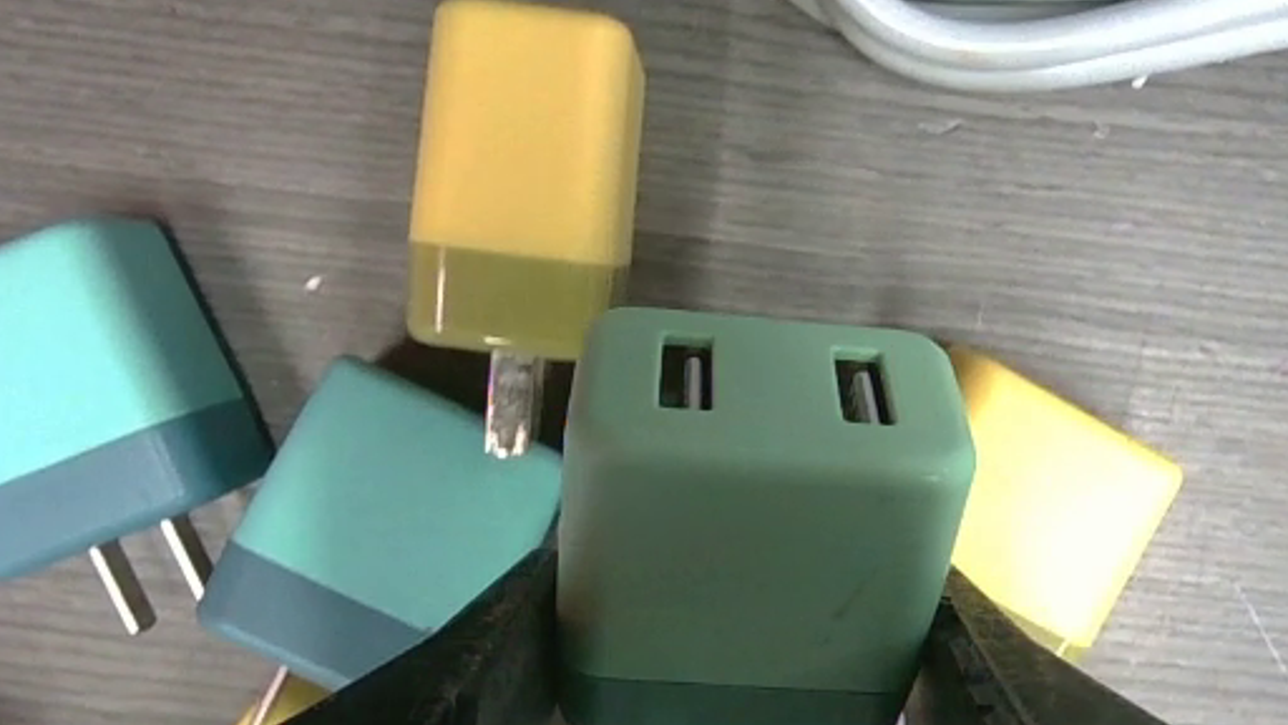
Edge to edge, the loose plugs spans 3 cm.
Depth comparison of the loose plugs and the dark green plug: the farther is the loose plugs.
A ruler laid along the loose plugs would read about 6 cm.
